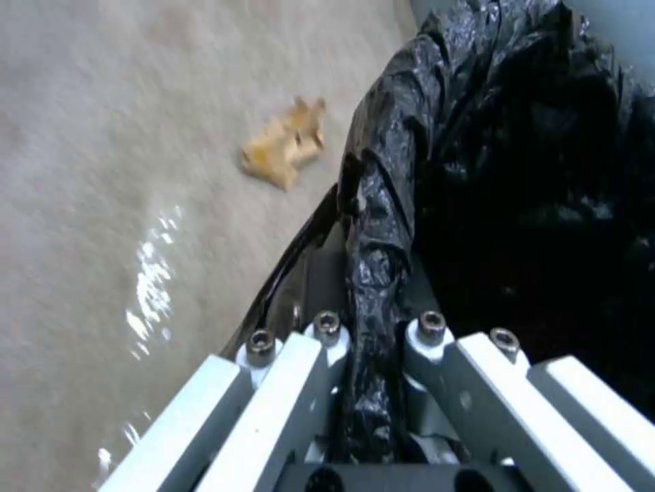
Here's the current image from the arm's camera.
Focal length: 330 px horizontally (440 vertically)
distance from camera to the spot at (44,130)?
Options: 19 centimetres | 40 centimetres | 9 centimetres
40 centimetres
Which sits further from the lens, the spot at (301,186) or the spot at (504,35)?
Options: the spot at (301,186) | the spot at (504,35)
the spot at (301,186)
Of the spot at (180,182) and the spot at (388,86), which lies nearer to the camera?
Options: the spot at (388,86) | the spot at (180,182)
the spot at (388,86)
Estimate the distance that separates the spot at (44,130) and the spot at (301,186).
Options: 72 centimetres | 36 centimetres
36 centimetres
